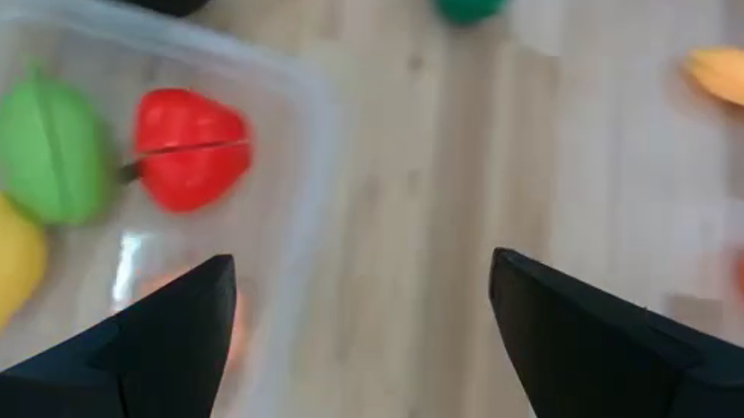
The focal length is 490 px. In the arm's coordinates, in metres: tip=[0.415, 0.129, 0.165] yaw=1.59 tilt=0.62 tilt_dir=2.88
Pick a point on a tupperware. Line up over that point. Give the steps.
Tupperware: at (297, 115)
Going straight down, the gripper lands at: (276, 296)
Gap right in the image: about 0.010 m
Gap up in the image: about 0.104 m
Image right, in the arm's axes = (cos(yaw), sin(yaw)) = (cos(1.59), sin(1.59)) = (-0.019, 1.000)
Image up, in the arm's axes = (-sin(yaw), cos(yaw)) = (-1.000, -0.019)
Move = gap right * image right + gap up * image up = 0.010 * (-0.019, 1.000) + 0.104 * (-1.000, -0.019) = (-0.104, 0.008) m
New position = tip + move = (0.415, 0.129) + (-0.104, 0.008) = (0.311, 0.137) m
Distance to move = sqrt((-0.104)^2 + 0.008^2) = 0.104 m
Lined up to begin with (within 0.02 m)? 0.104 >= 0.02, so no
